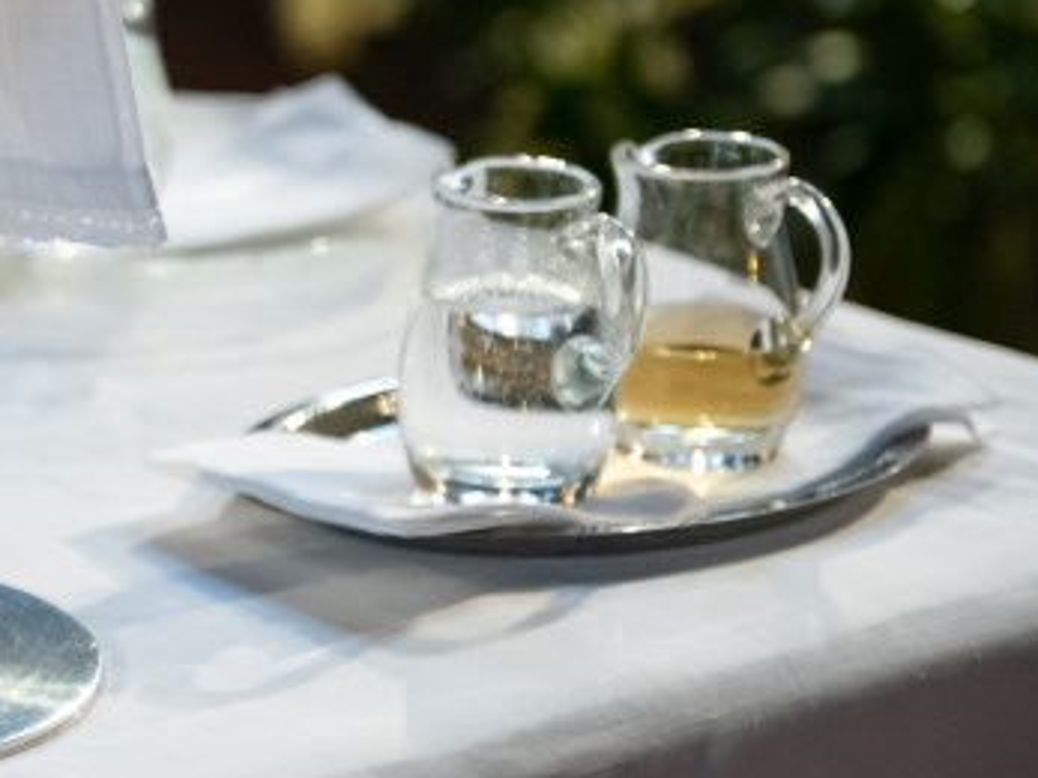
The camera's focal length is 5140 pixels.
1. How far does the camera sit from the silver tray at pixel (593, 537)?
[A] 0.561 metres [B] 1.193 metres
B
